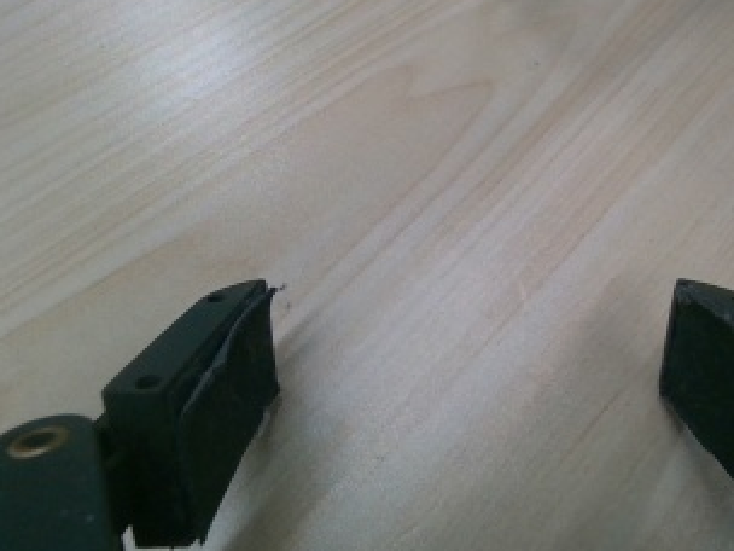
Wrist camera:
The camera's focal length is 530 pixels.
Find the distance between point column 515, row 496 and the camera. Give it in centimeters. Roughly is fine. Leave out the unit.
9
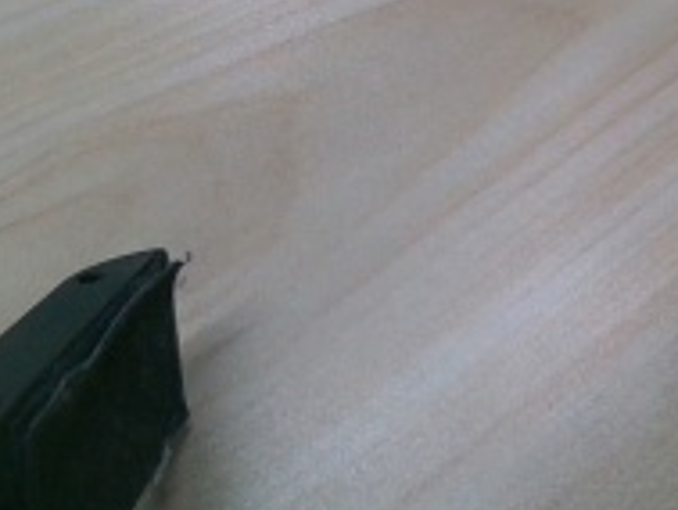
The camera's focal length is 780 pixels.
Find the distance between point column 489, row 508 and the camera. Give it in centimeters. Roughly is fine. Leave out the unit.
10
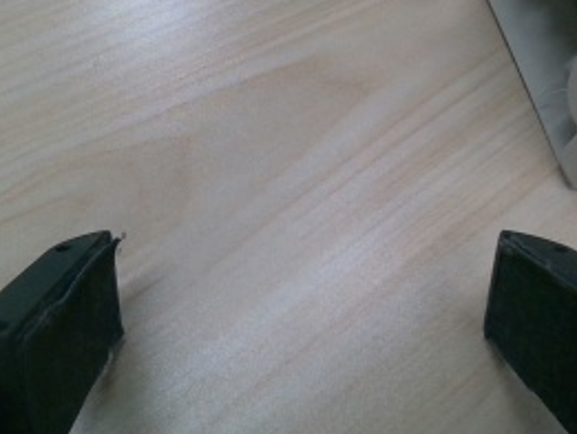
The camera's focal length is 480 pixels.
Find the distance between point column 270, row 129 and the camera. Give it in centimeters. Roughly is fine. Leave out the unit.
13
